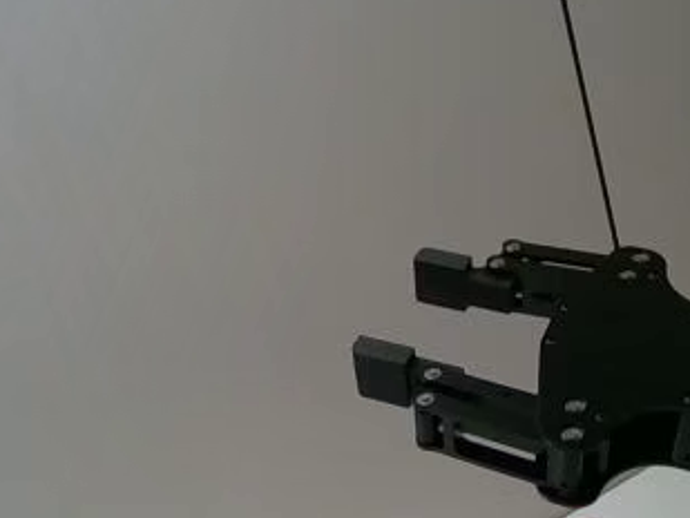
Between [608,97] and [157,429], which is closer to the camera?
[157,429]

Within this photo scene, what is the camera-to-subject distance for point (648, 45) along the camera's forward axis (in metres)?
0.55

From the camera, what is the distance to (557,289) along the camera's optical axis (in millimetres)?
262

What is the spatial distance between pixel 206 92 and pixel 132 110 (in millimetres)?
37

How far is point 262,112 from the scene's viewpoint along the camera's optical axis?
1.530ft

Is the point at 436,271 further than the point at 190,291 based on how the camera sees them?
No

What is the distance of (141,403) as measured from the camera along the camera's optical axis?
462 millimetres

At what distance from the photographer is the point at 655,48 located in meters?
0.55

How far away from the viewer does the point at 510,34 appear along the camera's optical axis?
51.3 cm

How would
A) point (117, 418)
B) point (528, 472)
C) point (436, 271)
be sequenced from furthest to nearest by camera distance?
point (117, 418), point (436, 271), point (528, 472)

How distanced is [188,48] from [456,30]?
15.0cm

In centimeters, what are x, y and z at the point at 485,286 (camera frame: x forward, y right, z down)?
(28.2, 4.6, 0.9)

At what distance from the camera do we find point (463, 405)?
0.22 m

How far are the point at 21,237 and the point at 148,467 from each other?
13.2 cm

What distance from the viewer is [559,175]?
0.54 metres

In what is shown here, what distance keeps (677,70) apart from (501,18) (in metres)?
0.14

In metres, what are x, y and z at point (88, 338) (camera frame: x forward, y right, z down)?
(0.448, -0.124, 0.039)

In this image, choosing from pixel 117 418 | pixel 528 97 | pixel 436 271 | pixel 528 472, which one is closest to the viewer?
pixel 528 472

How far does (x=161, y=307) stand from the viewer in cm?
46.0

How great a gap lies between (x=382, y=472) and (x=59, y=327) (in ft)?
0.65

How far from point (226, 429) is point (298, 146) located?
0.16 metres

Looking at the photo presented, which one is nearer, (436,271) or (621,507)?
(436,271)

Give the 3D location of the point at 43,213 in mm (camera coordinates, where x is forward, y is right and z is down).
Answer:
(434, -139, -21)
